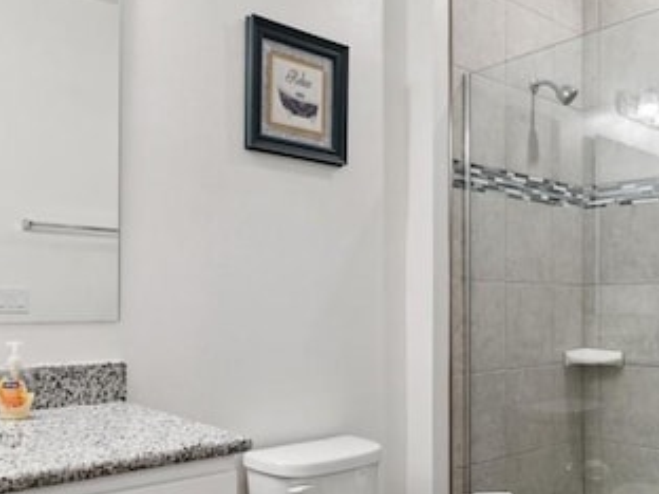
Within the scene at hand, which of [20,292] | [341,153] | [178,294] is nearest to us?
[20,292]

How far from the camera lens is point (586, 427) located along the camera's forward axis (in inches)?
92.8

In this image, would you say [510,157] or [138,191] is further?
[510,157]

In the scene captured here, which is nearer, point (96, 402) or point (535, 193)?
point (96, 402)

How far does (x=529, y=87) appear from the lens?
2415 millimetres

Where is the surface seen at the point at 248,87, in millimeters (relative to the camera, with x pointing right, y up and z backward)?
(-229, 431, -1838)

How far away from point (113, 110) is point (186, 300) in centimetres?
50

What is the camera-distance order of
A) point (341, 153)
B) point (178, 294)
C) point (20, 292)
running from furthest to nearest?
point (341, 153)
point (178, 294)
point (20, 292)

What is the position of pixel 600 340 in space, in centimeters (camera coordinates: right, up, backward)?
(93, -34, -238)

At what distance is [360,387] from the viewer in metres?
2.10

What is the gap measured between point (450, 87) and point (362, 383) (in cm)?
102

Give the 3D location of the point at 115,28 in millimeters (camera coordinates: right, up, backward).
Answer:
(-520, 522, -1596)

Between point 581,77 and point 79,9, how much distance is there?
1678 mm

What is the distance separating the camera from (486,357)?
2272 mm

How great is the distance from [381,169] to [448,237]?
32cm

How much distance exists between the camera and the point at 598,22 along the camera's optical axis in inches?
114

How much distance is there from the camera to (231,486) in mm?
1137

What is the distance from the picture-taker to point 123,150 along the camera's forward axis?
5.26ft

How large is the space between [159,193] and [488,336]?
124 centimetres

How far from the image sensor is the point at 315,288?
2.00m

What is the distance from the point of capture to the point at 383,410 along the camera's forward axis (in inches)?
85.9

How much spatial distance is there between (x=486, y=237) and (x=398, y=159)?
403 mm

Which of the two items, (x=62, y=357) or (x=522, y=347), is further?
(x=522, y=347)
